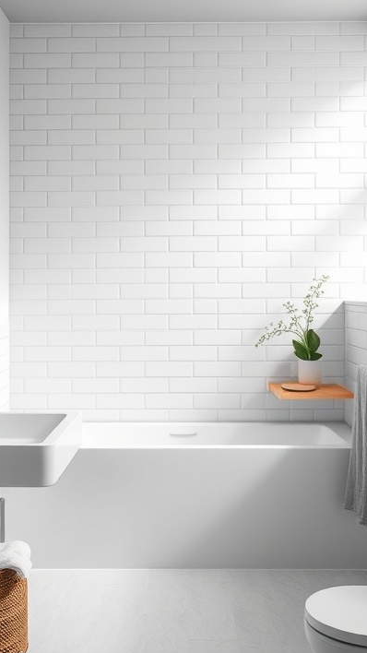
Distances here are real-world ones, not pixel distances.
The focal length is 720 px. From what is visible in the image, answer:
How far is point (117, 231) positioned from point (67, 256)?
338 millimetres

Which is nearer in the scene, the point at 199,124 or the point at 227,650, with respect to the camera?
the point at 227,650

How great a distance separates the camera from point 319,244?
4.35 metres

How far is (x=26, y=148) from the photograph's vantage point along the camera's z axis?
4297 millimetres

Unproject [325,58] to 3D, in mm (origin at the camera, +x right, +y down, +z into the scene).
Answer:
(852, -1602, 4301)

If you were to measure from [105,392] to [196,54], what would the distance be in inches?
82.8

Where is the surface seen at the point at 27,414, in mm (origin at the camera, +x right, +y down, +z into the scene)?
(-720, 405, 3289)

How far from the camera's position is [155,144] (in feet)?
14.1

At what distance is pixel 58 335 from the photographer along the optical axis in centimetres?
435

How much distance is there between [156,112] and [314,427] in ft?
6.91

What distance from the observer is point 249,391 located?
4.37 metres

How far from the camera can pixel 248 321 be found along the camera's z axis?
4.36 m

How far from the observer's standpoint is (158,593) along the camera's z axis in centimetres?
347

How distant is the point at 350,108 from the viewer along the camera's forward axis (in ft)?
14.1

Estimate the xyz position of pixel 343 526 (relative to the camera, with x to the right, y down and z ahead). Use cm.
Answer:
(83, 103, 373)

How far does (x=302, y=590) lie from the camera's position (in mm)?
3491

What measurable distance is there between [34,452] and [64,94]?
101 inches

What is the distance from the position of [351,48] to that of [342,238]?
1129mm

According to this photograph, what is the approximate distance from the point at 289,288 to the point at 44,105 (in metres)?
1.84

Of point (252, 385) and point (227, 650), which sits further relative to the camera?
point (252, 385)
